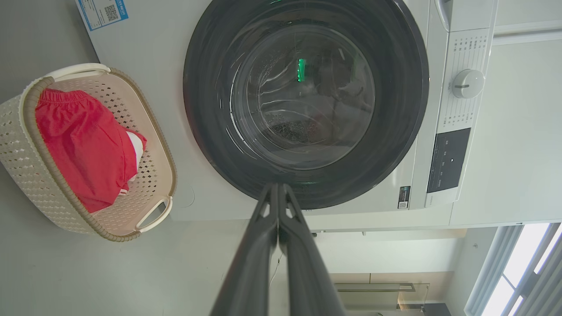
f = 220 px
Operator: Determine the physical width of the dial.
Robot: The dial: about 5.2 centimeters.
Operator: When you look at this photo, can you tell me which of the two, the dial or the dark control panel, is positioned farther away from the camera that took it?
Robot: The dark control panel is deeper.
